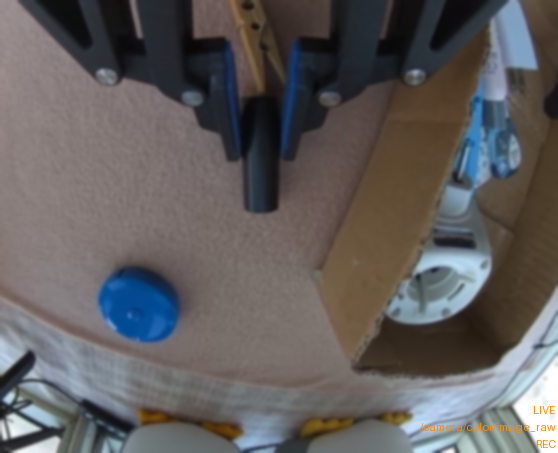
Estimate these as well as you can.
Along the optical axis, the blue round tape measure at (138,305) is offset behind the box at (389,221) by 3.8 centimeters.
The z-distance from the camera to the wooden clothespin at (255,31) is 9.6 centimeters.
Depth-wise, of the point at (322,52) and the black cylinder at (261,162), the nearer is the point at (322,52).
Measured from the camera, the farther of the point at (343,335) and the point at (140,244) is the point at (140,244).
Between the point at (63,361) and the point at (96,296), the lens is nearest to the point at (96,296).
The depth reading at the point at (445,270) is 11.0 centimeters.
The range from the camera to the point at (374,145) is 13.3 centimeters.
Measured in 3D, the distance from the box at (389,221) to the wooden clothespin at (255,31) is 9.4 centimeters.
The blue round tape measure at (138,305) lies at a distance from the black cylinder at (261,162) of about 10.2 centimeters.
